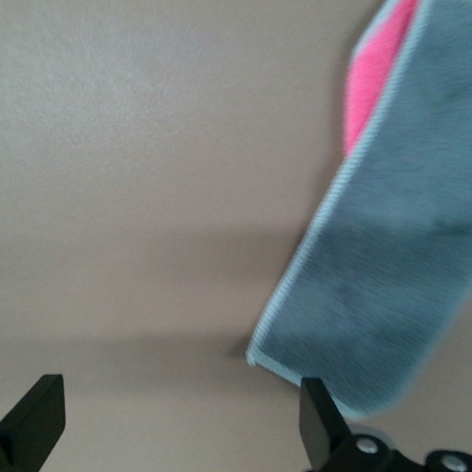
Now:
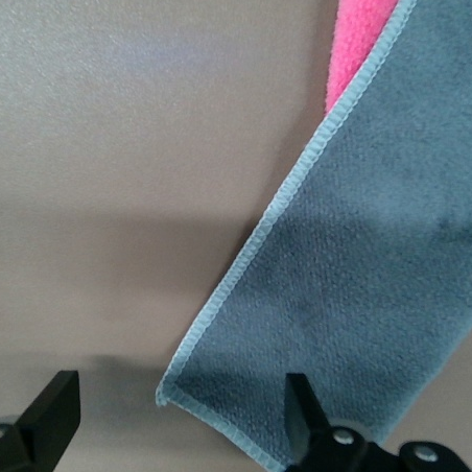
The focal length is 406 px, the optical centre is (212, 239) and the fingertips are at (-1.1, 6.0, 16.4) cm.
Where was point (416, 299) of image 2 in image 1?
[424, 278]
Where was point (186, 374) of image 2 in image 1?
[266, 343]
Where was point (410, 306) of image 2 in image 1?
[421, 283]
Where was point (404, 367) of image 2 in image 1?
[421, 326]
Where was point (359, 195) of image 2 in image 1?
[375, 210]
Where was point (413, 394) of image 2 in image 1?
[430, 345]
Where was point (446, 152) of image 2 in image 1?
[434, 175]
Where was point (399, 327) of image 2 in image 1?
[414, 299]
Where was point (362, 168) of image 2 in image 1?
[375, 192]
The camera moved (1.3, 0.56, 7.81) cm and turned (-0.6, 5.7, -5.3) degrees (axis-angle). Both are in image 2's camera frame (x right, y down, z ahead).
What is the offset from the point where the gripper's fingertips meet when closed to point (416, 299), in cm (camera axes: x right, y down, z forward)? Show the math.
Match in image 1: (424, 278)
Lens distortion: small
Corrected for the turn = (424, 278) rotated by (0.6, -5.7, 5.3) degrees = (371, 289)
Shift in x = 371 − 416 = -45 px
Pixels from centre = 371 − 212 = 159 px
Depth = (focal length × move right − pixels from centre × move ahead) ÷ shift = (406 × 1.3 − 159 × 7.81) ÷ (-45) = (527.8 − 1241.79) ÷ (-45) = -713.99 ÷ (-45) = 15.9 cm
Right of the camera = (x − centre x) × depth ÷ focal length = (416 − 212) × 15.9 ÷ 406 = 8.0 cm
Down from the camera = (y − centre y) × depth ÷ focal length = (299 − 239) × 15.9 ÷ 406 = 2.3 cm
Offset = (right, down, depth) − fingertips = (8.0, 2.3, 15.9) − (-1.1, 6.0, 16.4) = (9.1, -3.7, -0.5) cm
Would closing now pinch that exact spot? no
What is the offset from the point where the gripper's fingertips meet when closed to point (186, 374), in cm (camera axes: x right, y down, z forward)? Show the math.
Match in image 1: (266, 343)
Lens distortion: small
Corrected for the turn = (266, 343) rotated by (0.6, -5.7, 5.3) degrees = (216, 340)
Shift in y = 340 − 374 = -34 px
Pixels from centre = 340 − 239 = 101 px
Depth = (focal length × move down − pixels from centre × move ahead) ÷ shift = (406 × 0.56 − 101 × 7.81) ÷ (-34) = (227.36 − 788.81) ÷ (-34) = -561.45 ÷ (-34) = 16.5 cm
Right of the camera = (x − centre x) × depth ÷ focal length = (186 − 212) × 16.5 ÷ 406 = -1.1 cm
Down from the camera = (y − centre y) × depth ÷ focal length = (374 − 239) × 16.5 ÷ 406 = 5.5 cm
Offset = (right, down, depth) − fingertips = (-1.1, 5.5, 16.5) − (-1.1, 6.0, 16.4) = (0.0, -0.5, 0.1) cm
Would closing now pinch that exact spot? yes
